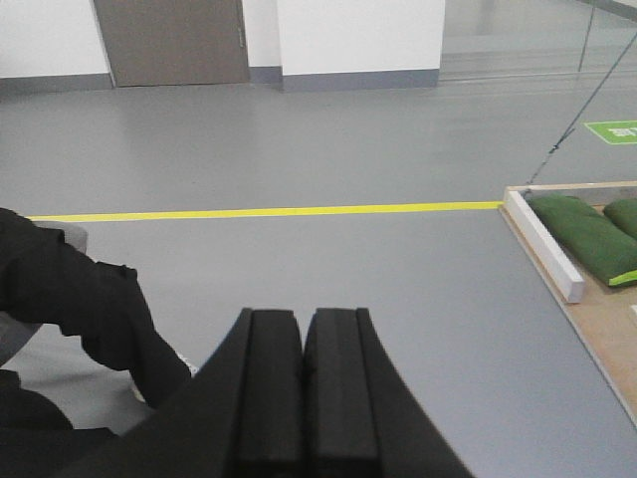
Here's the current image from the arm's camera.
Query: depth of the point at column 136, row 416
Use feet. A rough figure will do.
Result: Approximately 4 feet.
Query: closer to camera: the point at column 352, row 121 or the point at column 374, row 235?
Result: The point at column 374, row 235 is closer to the camera.
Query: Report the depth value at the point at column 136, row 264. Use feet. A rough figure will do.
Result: Approximately 5 feet.
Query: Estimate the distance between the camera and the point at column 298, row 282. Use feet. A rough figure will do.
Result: Its depth is about 5 feet.
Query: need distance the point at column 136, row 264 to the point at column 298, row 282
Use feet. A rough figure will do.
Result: The distance is about 2 feet.
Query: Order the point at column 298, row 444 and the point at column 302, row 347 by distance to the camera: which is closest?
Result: The point at column 298, row 444 is closer to the camera.
